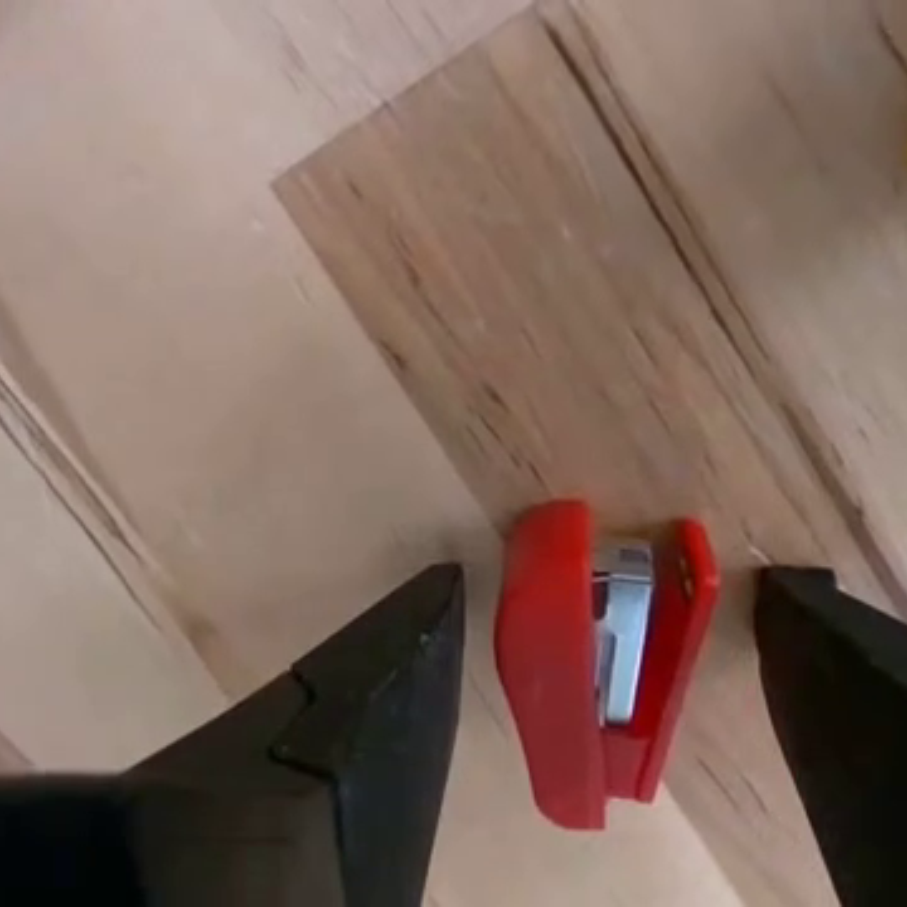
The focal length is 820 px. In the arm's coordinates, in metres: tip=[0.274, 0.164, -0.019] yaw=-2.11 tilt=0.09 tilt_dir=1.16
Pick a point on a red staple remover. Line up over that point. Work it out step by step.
Red staple remover: at (605, 616)
Spot straight below the gripper: (620, 597)
Offset right in the image ≈ -0.002 m
Offset up in the image ≈ 0.003 m
Image right, in the arm's axes = (cos(yaw), sin(yaw)) = (cos(-2.11), sin(-2.11)) = (-0.513, -0.858)
Image up, in the arm's axes = (-sin(yaw), cos(yaw)) = (0.858, -0.513)
Move = offset right × image right + offset up × image up = -0.002 × (-0.513, -0.858) + 0.003 × (0.858, -0.513) = (0.004, 0.000) m
New position = tip + move = (0.274, 0.164) + (0.004, 0.000) = (0.278, 0.164) m
Distance to move = √(0.004² + 0.000²) = 0.004 m
Already lined up (within 0.02 m)? 0.004 < 0.02, so yes
